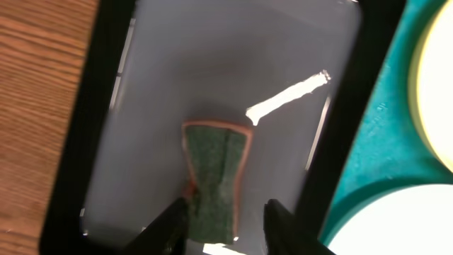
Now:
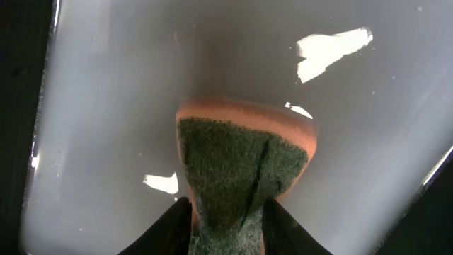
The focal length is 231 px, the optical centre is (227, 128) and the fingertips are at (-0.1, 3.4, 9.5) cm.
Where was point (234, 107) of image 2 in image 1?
[212, 120]
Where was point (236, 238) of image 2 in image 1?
[218, 190]
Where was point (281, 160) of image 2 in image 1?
[236, 142]
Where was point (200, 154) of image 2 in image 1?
[196, 140]
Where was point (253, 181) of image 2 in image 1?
[223, 153]
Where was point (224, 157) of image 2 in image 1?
[207, 141]
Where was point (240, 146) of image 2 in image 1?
[217, 137]
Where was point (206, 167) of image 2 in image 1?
[198, 147]
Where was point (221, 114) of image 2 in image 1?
[205, 122]
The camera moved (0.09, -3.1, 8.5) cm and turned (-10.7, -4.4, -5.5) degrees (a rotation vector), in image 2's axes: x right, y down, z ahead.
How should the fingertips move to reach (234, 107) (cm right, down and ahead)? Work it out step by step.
Match in image 1: (212, 120)
Lens distortion: small
Without the rotation = (212, 120) rotated by (10.7, 4.4, 5.5) degrees = (233, 76)
Shift in y = 76 − 107 = -31 px
Pixels from centre = 76 − 128 = -52 px
Depth = (focal length × move down − pixels from centre × move ahead) / shift = (231 × (-3.1) − (-52) × 8.5) / (-31) = (-716.1 − (-442)) / (-31) = -274.1 / (-31) = 8.8 cm
Right of the camera = (x − centre x) × depth / focal length = (234 − 227) × 8.8 / 231 = 0.3 cm
Down from the camera = (y − centre y) × depth / focal length = (107 − 128) × 8.8 / 231 = -0.8 cm
Offset = (right, down, depth) − fingertips = (0.3, -0.8, 8.8) − (-0.1, 3.4, 9.5) = (0.4, -4.2, -0.7) cm
Would the fingertips close on that exact spot? no
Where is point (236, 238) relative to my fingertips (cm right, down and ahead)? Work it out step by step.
Match in image 1: (218, 190)
Lens distortion: small
Without the rotation = (218, 190) rotated by (10.7, 4.4, 5.5) degrees = (232, 145)
Shift in y = 145 − 238 = -93 px
Pixels from centre = 145 − 128 = 17 px
Depth = (focal length × move down − pixels from centre × move ahead) / shift = (231 × (-3.1) − 17 × 8.5) / (-93) = (-716.1 − 144.5) / (-93) = -860.6 / (-93) = 9.3 cm
Right of the camera = (x − centre x) × depth / focal length = (236 − 227) × 9.3 / 231 = 0.4 cm
Down from the camera = (y − centre y) × depth / focal length = (238 − 128) × 9.3 / 231 = 4.4 cm
Offset = (right, down, depth) − fingertips = (0.4, 4.4, 9.3) − (-0.1, 3.4, 9.5) = (0.5, 1.0, -0.2) cm
Would the fingertips close on that exact spot? yes
